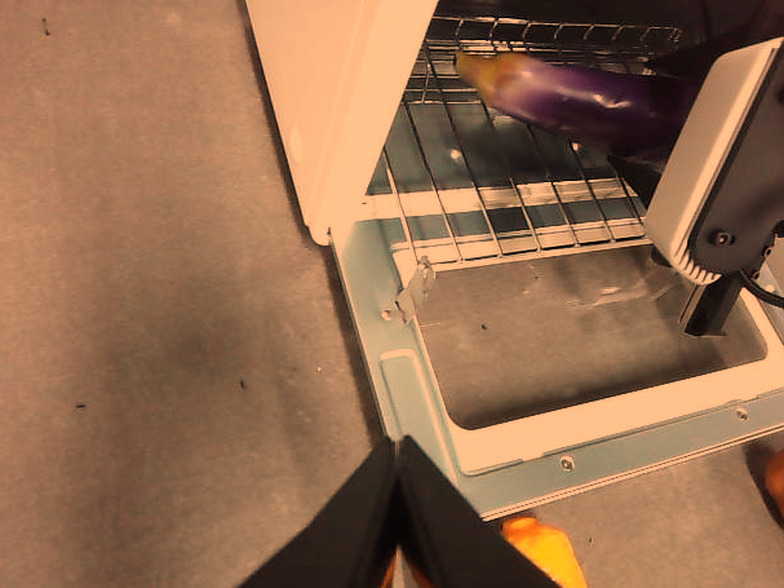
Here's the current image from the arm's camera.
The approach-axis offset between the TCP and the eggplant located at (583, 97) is 178mm.
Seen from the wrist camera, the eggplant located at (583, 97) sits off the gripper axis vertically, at 68mm up.
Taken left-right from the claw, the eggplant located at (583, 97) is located 82mm to the right.
